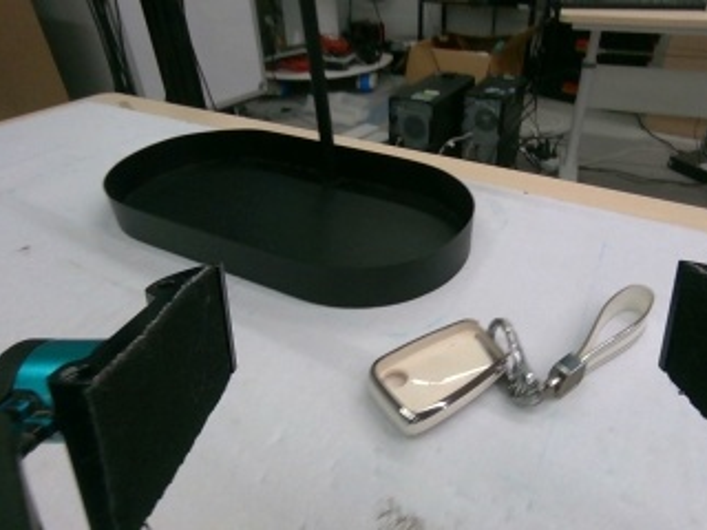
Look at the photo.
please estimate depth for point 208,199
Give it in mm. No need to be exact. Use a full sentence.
Point 208,199 appears at a camera distance of 404 millimetres.
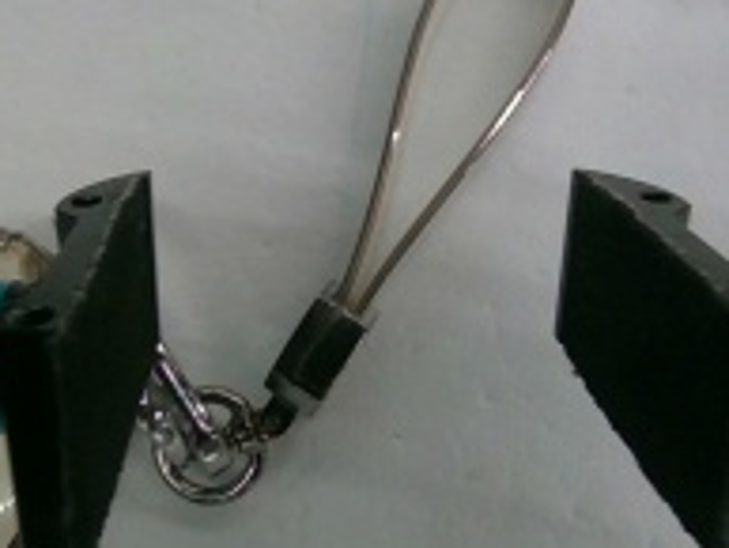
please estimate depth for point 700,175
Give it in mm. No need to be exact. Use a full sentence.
Point 700,175 appears at a camera distance of 136 millimetres.
